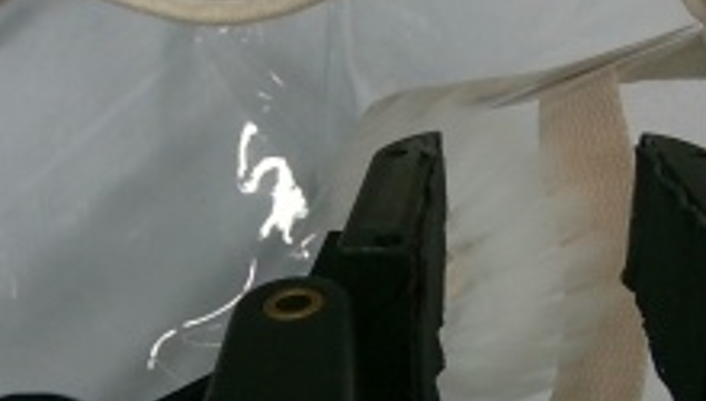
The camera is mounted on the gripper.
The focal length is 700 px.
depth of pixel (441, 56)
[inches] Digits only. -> 12.0
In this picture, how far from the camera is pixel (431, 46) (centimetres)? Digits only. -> 30.6
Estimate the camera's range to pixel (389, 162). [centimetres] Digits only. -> 10.0
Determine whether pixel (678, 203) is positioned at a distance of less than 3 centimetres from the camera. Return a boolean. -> False
